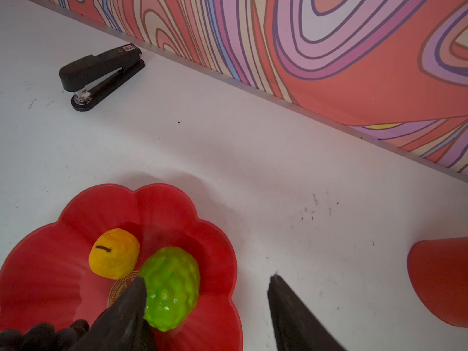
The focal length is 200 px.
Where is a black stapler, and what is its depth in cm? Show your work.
Pixel: (120, 61)
Opposite edges: (69, 91), (140, 58)
Apparent size = √((140 - 69)² + (91 - 58)²) = 78 px
Actual size ≈ 14.2 cm
Depth = focal length × actual size / apparent size = 200 × 14.2 / 78 = 36.4 cm
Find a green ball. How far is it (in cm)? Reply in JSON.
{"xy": [169, 271], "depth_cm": 19.8}
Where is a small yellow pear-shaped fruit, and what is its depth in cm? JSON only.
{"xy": [114, 252], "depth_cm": 20.7}
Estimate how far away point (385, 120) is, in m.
0.37
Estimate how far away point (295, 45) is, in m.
0.34
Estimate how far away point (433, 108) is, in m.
0.33
